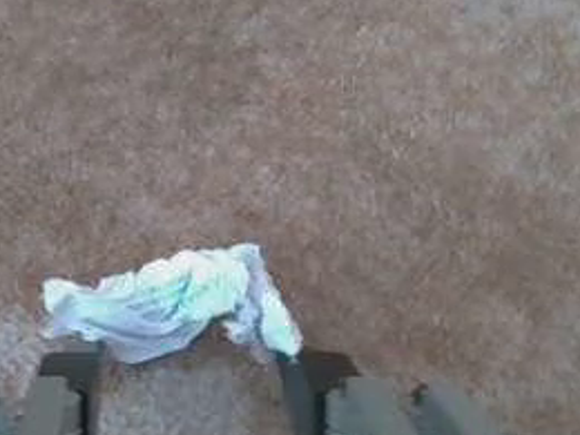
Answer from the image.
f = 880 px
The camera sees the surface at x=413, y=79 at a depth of 11.3 inches.
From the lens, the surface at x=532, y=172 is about 10.6 inches away.
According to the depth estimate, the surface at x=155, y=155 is 10.5 inches from the camera.
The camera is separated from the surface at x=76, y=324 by 8.7 inches.
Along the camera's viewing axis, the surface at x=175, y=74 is 11.2 inches out.
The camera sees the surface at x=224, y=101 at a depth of 10.9 inches.
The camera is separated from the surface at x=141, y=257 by 9.8 inches.
